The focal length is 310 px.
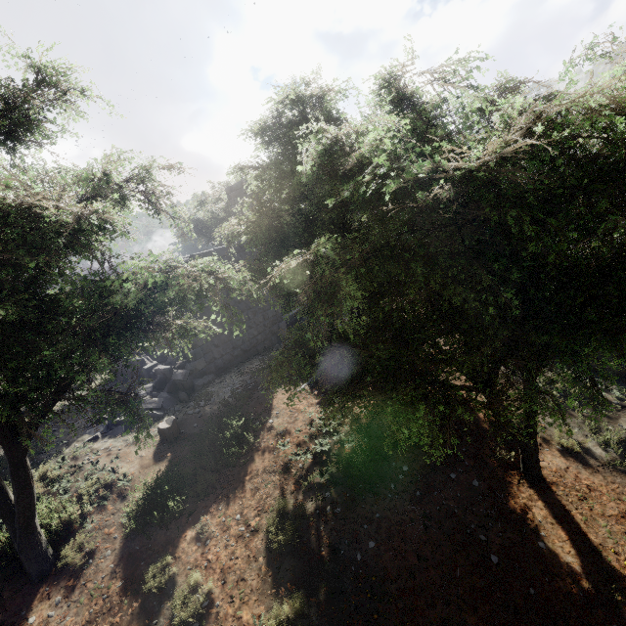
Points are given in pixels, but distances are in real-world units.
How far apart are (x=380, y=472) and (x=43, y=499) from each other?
312 inches

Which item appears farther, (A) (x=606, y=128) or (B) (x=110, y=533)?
(B) (x=110, y=533)

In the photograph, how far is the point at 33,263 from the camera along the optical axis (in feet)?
12.1

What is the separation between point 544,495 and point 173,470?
26.7 ft

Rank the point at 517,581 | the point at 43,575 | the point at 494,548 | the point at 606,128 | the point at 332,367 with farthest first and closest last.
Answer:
1. the point at 332,367
2. the point at 43,575
3. the point at 494,548
4. the point at 517,581
5. the point at 606,128

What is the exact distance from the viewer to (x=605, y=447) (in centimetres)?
711

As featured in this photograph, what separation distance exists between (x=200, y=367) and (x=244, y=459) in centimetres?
467

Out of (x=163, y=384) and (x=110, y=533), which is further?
(x=163, y=384)

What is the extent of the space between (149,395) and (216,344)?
2930mm

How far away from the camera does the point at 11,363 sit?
3545 mm

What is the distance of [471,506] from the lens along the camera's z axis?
6.12 m

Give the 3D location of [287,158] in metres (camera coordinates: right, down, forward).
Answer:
(-0.67, -3.98, 8.09)

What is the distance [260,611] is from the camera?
5281 millimetres

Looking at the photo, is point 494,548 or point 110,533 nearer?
point 494,548

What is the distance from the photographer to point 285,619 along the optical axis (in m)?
5.04

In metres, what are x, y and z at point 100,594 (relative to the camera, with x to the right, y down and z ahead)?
(-3.90, 5.16, 5.74)

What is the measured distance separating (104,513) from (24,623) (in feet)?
6.08

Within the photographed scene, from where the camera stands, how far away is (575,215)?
2791mm

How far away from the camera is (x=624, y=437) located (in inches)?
289

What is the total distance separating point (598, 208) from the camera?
108 inches

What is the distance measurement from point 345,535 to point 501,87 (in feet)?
29.7

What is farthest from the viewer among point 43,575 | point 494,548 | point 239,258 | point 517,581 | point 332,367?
point 239,258

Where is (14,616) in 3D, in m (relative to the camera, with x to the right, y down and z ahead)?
(-5.33, 5.42, 5.59)
